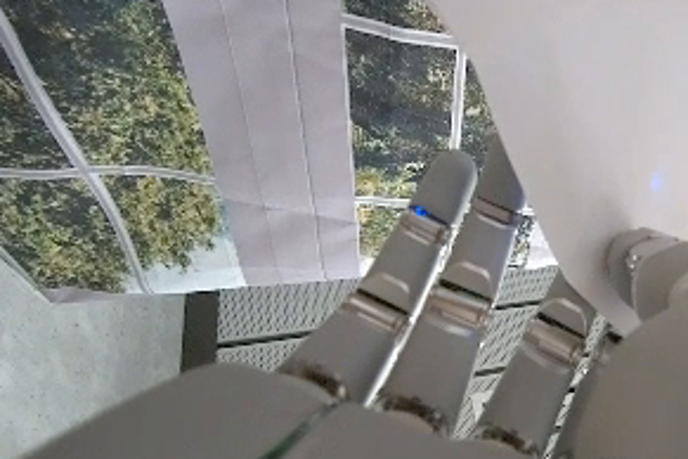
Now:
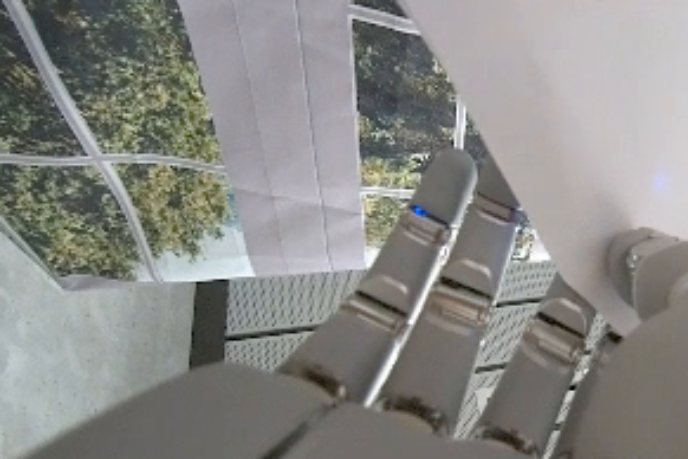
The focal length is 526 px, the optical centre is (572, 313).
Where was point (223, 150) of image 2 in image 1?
[214, 161]
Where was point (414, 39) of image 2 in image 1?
[409, 48]
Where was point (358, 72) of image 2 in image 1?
[351, 81]
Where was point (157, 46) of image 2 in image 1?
[144, 56]
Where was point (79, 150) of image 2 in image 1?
[65, 162]
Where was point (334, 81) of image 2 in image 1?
[327, 91]
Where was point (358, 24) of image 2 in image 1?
[351, 34]
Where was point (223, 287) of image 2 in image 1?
[214, 298]
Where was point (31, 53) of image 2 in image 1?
[15, 65]
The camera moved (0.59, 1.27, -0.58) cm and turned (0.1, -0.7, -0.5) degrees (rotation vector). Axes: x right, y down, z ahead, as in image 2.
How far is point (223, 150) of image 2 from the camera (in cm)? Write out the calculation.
In image 1: (214, 161)
Lens distortion: small, but non-square pixels can throw off triangulation
Depth ≈ 61.3 cm
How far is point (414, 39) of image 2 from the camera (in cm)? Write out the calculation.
In image 1: (409, 48)
Lens distortion: small, but non-square pixels can throw off triangulation
Depth ≈ 55.1 cm
